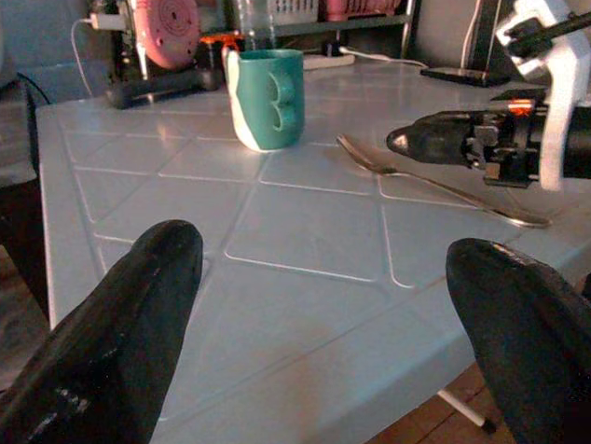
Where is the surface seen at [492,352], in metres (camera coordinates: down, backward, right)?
(0.028, -0.080, 0.042)

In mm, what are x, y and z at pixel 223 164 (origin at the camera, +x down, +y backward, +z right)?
(-56, -369, -71)

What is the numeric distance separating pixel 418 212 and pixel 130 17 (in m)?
0.65

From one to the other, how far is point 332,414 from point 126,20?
837 mm

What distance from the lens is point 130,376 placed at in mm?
62

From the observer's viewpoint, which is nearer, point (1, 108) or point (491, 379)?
point (491, 379)

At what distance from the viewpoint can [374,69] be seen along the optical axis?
0.78m

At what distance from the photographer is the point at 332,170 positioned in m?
0.35

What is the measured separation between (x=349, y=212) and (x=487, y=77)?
522mm

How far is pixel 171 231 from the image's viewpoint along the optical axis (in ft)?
0.30

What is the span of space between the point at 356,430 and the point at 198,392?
2.70 inches

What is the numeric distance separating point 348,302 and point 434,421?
2.719 ft

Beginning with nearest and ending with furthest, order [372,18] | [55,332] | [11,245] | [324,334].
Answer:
1. [55,332]
2. [324,334]
3. [11,245]
4. [372,18]

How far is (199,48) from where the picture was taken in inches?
28.21

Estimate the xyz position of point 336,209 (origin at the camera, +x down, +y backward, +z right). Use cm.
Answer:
(-0.9, -28.5, 3.1)

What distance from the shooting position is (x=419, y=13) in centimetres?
94.0

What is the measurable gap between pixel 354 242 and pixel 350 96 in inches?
15.77

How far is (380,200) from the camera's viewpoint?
0.29m

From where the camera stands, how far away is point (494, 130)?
23.9 cm

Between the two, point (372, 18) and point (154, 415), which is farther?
point (372, 18)

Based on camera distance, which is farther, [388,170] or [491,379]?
[388,170]

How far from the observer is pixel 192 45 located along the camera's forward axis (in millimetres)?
703

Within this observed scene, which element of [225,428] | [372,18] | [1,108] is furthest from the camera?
[372,18]
